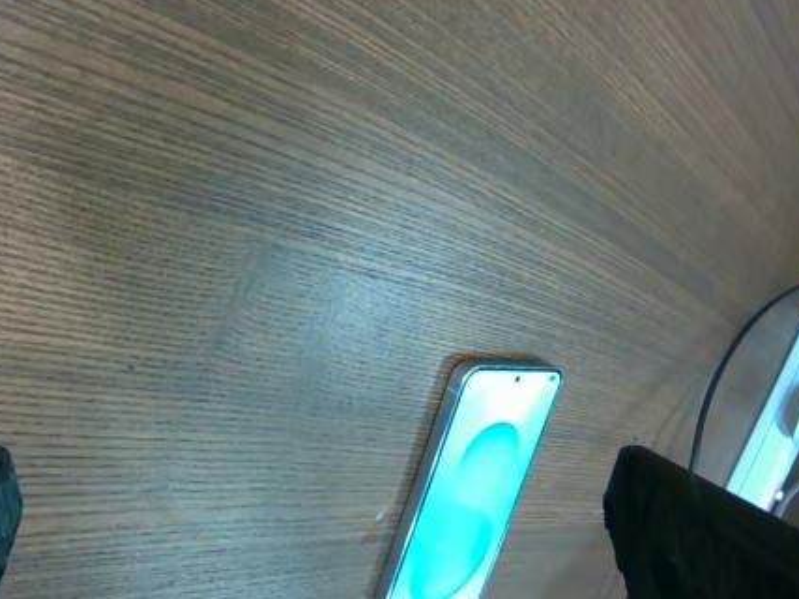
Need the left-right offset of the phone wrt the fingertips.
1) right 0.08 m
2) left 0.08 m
1)
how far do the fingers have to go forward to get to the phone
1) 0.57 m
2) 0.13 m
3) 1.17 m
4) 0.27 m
2)
